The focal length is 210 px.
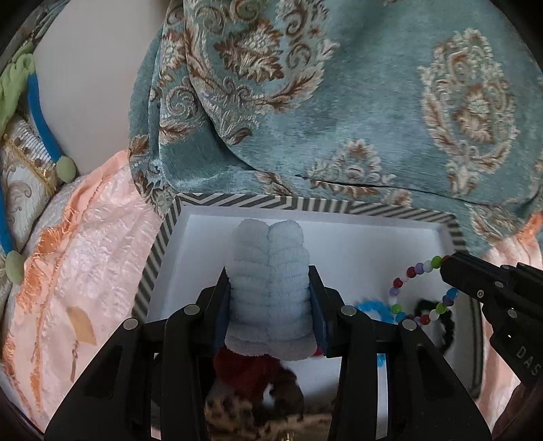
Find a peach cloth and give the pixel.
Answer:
(85, 258)

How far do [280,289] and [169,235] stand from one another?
0.144 metres

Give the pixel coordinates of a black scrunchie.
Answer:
[441, 326]

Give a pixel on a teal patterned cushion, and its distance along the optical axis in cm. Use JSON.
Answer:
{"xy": [339, 102], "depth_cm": 19.2}

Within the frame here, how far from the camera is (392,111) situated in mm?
181

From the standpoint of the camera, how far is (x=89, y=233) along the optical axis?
212 mm

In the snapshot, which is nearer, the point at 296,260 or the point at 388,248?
the point at 296,260

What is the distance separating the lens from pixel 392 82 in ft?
0.530

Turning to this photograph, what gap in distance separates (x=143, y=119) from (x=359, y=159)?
26.7 centimetres

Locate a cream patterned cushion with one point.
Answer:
(24, 183)

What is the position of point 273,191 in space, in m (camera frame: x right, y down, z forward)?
(0.005, -0.035, 0.240)

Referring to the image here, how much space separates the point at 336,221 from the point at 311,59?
172 mm

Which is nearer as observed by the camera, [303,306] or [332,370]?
[303,306]

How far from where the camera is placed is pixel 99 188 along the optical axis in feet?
0.842

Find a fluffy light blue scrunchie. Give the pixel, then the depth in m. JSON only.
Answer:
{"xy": [272, 278], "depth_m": 0.098}

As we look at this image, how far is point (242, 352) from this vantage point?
0.089m

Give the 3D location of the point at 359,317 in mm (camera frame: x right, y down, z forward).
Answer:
(36, 38, 71)

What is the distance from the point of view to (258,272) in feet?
0.327

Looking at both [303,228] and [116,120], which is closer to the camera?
[303,228]

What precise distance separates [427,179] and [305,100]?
0.178 meters

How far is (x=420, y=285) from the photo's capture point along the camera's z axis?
0.171 metres

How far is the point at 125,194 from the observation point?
259 mm
